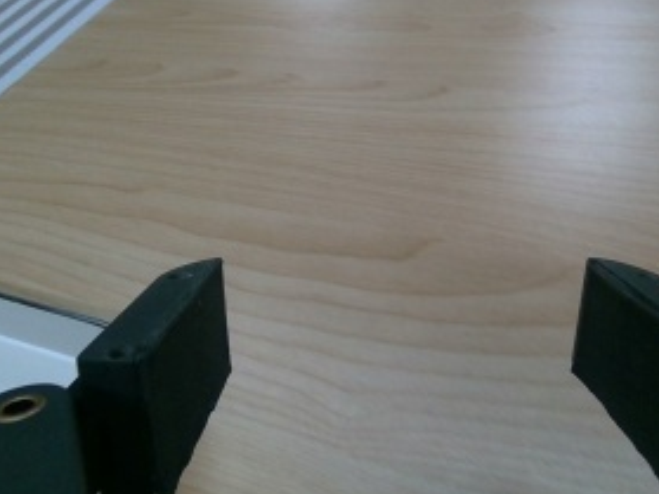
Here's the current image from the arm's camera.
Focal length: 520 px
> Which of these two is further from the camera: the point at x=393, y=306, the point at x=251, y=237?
Between the point at x=393, y=306 and the point at x=251, y=237, the greater distance from the camera belongs to the point at x=251, y=237.
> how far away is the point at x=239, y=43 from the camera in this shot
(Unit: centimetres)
The point at x=239, y=43 sits 31.2cm from the camera.
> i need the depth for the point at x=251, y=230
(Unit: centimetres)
By my estimate, the point at x=251, y=230 is 21.2cm from the camera.
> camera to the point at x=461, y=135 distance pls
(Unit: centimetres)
The point at x=461, y=135 appears at a camera distance of 22.8cm.
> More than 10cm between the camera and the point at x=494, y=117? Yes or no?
yes
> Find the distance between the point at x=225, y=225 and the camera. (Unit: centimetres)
The point at x=225, y=225 lies at roughly 21.6cm from the camera.
